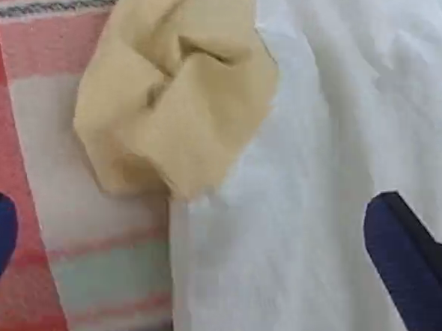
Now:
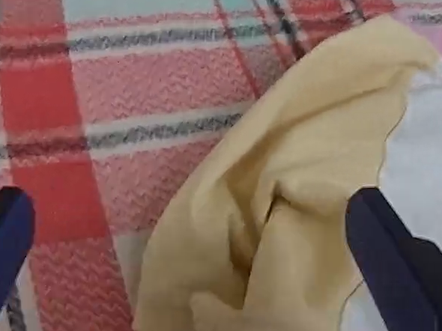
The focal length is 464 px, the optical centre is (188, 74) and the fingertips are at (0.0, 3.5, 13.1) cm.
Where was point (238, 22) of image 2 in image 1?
out of view
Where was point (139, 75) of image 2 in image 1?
out of view
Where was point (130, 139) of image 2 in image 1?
[29, 11]
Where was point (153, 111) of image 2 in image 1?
out of view
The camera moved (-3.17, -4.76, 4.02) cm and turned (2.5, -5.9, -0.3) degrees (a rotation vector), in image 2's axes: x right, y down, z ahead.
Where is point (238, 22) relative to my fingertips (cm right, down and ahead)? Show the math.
Match in image 1: out of view, so can't triangulate
Depth ~ 23.2 cm
Right of the camera = (x - centre x) * depth / focal length = (238 - 188) * 23.2 / 464 = 2.5 cm
Down from the camera = (y - centre y) * depth / focal length = (22 - 74) * 23.2 / 464 = -2.6 cm
From the fingertips = (right, down, depth) - fingertips = (2.5, -2.6, 23.2) - (0.0, 3.5, 13.1) = (2.5, -6.1, 10.1) cm
Would closing now pinch that exact spot? no
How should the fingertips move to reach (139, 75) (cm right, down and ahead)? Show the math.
Match in image 1: out of view, so can't triangulate
Depth ~ 20.3 cm
Right of the camera = (x - centre x) * depth / focal length = (139 - 188) * 20.3 / 464 = -2.1 cm
Down from the camera = (y - centre y) * depth / focal length = (75 - 74) * 20.3 / 464 = 0.0 cm
From the fingertips = (right, down, depth) - fingertips = (-2.1, 0.0, 20.3) - (0.0, 3.5, 13.1) = (-2.1, -3.5, 7.2) cm
Would closing now pinch that exact spot? no
